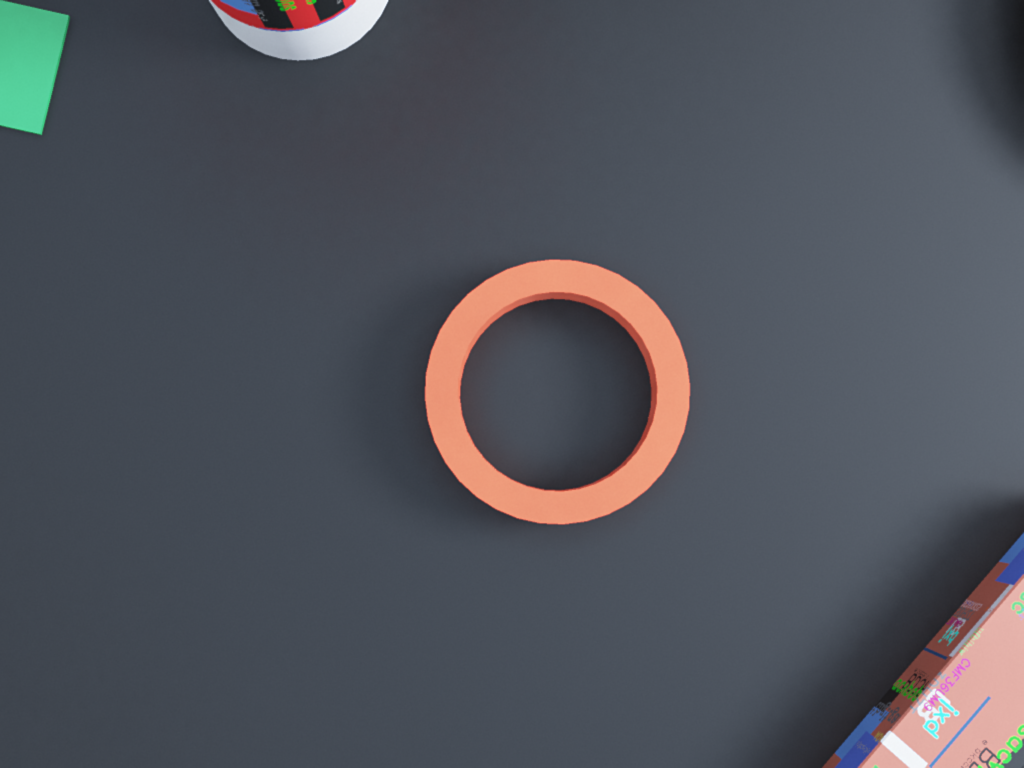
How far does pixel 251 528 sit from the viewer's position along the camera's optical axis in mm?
593

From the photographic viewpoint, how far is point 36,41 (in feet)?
1.97

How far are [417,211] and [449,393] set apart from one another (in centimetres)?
7.9

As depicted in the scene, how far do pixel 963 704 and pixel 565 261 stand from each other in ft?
0.72

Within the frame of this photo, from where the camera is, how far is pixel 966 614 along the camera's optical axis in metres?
0.58

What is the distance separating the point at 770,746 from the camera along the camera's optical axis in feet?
1.93

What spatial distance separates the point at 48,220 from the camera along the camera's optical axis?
0.60 m

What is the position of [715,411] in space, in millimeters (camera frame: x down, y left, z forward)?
(11, -80, 595)

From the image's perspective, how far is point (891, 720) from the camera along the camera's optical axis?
56.0 cm

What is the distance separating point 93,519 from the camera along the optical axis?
593 mm

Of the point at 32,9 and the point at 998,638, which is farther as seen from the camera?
the point at 32,9

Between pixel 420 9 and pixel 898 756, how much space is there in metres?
0.34

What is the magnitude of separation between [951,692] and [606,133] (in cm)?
25.1

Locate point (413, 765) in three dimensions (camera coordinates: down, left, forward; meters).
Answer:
(0.149, 0.038, 0.588)

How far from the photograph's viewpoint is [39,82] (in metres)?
0.60

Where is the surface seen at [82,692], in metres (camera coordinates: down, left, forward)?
(0.121, 0.168, 0.590)

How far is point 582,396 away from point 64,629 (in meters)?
0.22

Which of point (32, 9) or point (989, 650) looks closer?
point (989, 650)

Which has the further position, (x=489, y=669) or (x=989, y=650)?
(x=489, y=669)

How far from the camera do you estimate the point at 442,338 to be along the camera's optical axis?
57.3cm

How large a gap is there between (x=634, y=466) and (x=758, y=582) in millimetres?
72
